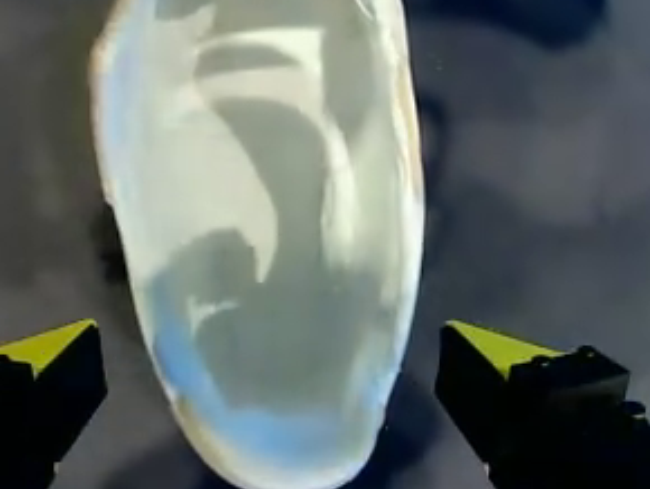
Between point column 579, row 21 and point column 54, row 106, the one that comes first in depth is point column 54, row 106.
Point column 619, row 236 lies at a distance from point column 592, row 164 of about 2 inches.
Seen from the camera, point column 478, row 19 lies at a depth of 9 inches.
The z-distance from the camera to point column 539, row 299 is 10 inches.
From the viewpoint of this photo, point column 592, row 164 is 9 inches away.
